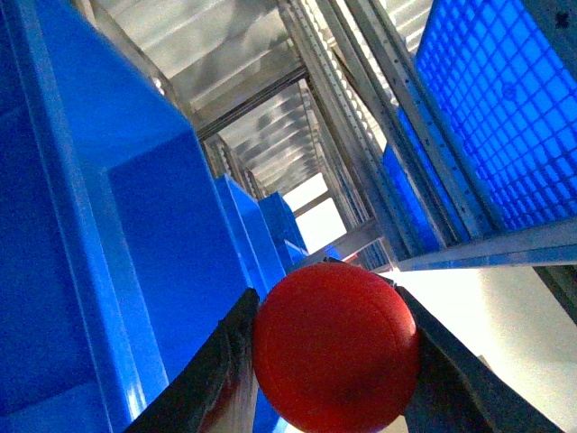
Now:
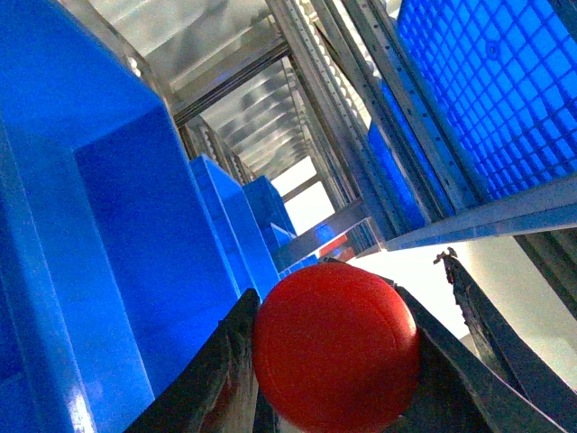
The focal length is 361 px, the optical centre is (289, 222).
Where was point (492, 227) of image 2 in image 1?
[507, 257]
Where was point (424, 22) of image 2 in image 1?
[442, 59]
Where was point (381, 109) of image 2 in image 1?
[398, 135]
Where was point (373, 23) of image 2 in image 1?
[394, 57]
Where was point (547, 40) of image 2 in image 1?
[560, 87]
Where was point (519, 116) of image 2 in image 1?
[534, 153]
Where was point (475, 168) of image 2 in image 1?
[490, 196]
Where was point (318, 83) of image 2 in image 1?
[335, 106]
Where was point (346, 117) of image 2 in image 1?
[362, 140]
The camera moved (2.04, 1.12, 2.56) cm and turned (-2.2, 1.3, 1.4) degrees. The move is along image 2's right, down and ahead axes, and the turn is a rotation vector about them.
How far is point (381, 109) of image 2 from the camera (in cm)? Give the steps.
In image 1: (398, 135)
Lens distortion: small
Without the rotation = (398, 135) rotated by (2.2, -1.3, -1.4) degrees = (388, 118)
Parallax in y = 118 − 109 = 9 px, too small to triangulate
Depth ≈ 69.6 cm
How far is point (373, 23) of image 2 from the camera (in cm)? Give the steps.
In image 1: (394, 57)
Lens distortion: small
Without the rotation = (394, 57) rotated by (2.2, -1.3, -1.4) degrees = (383, 39)
Parallax in y = 39 − 23 = 16 px
Pixels from centre = 39 − 222 = -183 px
Depth = (focal length × move down − pixels from centre × move ahead) ÷ parallax = (361 × 1.12 − (-183) × 2.56) ÷ 16 = (404.32 − (-468.48)) ÷ 16 = 872.8 ÷ 16 = 54.5 cm
